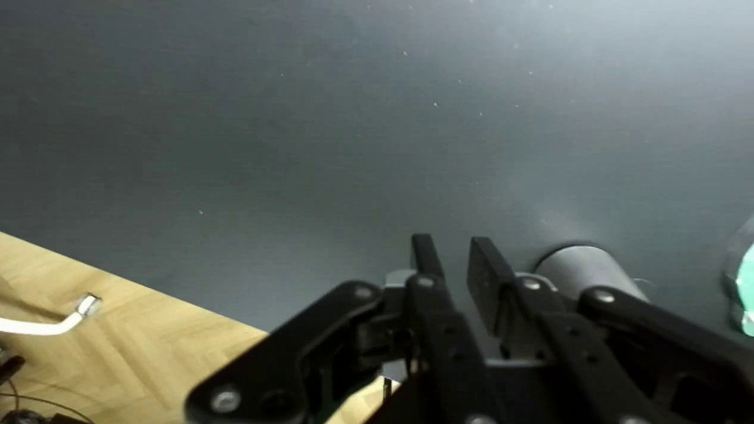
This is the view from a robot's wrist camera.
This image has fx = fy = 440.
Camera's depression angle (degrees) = 68
